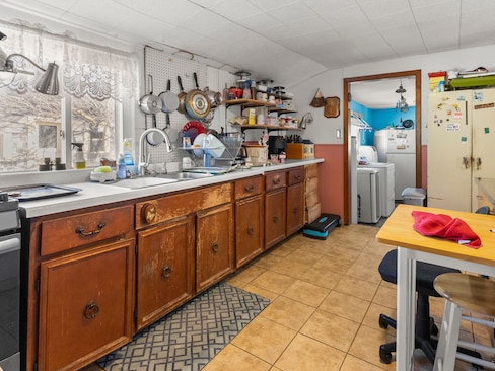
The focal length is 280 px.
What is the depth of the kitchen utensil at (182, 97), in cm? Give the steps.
Opposite edges: (180, 76), (182, 113)
Real size ≈ 37.3 cm
Size in the image = sqrt((182 - 180)^2 + (113 - 76)^2) = 37 px
Distance from the camera = focal length * real size / size in the image = 280 * 37.3 / 37 = 282.3 cm
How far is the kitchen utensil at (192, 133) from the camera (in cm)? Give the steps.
Opposite edges: (182, 138), (202, 122)
Real size ≈ 25.3 cm
Size in the image = sqrt((202 - 182)^2 + (138 - 122)^2) = 26 px
Distance from the camera = focal length * real size / size in the image = 280 * 25.3 / 26 = 272.5 cm
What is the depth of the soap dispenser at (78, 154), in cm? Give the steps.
Opposite edges: (77, 142), (80, 169)
Real size ≈ 20.2 cm
Size in the image = sqrt((80 - 77)^2 + (169 - 142)^2) = 27 px
Distance from the camera = focal length * real size / size in the image = 280 * 20.2 / 27 = 209.5 cm
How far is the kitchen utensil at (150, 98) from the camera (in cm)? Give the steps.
Opposite edges: (147, 76), (160, 112)
Real size ≈ 33.5 cm
Size in the image = sqrt((160 - 147)^2 + (112 - 76)^2) = 38 px
Distance from the camera = focal length * real size / size in the image = 280 * 33.5 / 38 = 246.8 cm
